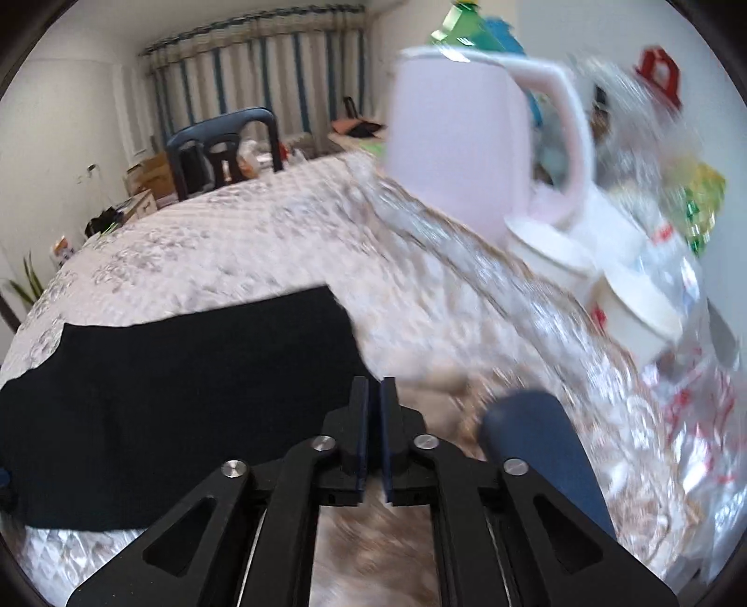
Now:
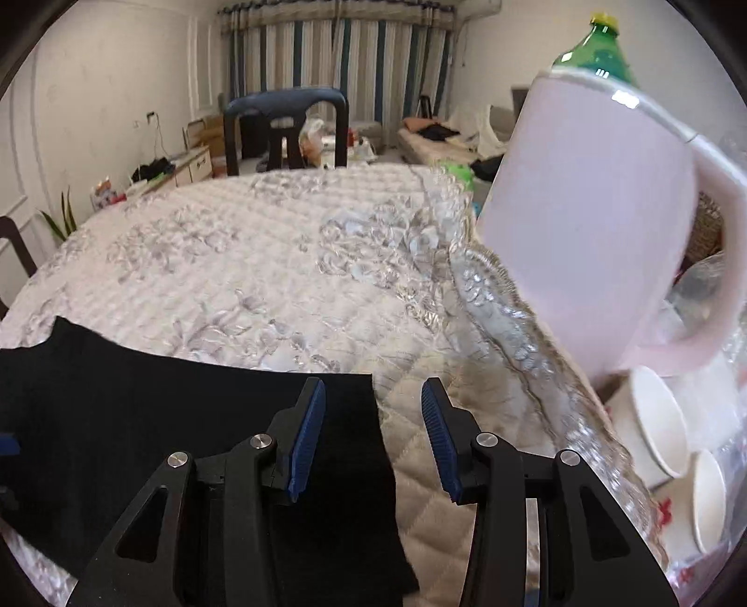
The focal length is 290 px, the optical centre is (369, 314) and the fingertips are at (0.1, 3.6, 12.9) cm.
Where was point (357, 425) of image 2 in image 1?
[324, 319]
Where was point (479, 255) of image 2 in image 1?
[384, 184]
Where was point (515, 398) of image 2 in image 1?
[434, 267]
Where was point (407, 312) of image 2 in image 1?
[349, 248]
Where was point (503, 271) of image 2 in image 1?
[399, 188]
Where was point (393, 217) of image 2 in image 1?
[328, 193]
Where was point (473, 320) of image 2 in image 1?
[391, 228]
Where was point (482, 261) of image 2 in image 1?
[386, 187]
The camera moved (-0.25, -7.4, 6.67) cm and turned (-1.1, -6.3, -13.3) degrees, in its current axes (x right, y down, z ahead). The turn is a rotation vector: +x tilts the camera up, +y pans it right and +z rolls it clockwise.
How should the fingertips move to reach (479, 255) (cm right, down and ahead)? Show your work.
In image 1: (384, 184)
Lens distortion: too large to triangulate
Depth by eye ≈ 16.4 cm
Right of the camera ≈ 6.6 cm
Down from the camera ≈ -3.6 cm
From the fingertips = (right, down, depth) - fingertips = (6.6, -3.6, 16.4) - (0.1, 3.6, 12.9) = (6.5, -7.2, 3.5) cm
Would closing now pinch that exact spot? no
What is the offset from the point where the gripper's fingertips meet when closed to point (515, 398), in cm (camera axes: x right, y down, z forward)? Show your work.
In image 1: (434, 267)
Lens distortion: too large to triangulate
Depth by eye ≈ 15.6 cm
Right of the camera ≈ 9.0 cm
Down from the camera ≈ 5.2 cm
From the fingertips = (right, down, depth) - fingertips = (9.0, 5.2, 15.6) - (0.1, 3.6, 12.9) = (8.9, 1.6, 2.7) cm
Would closing now pinch that exact spot? no
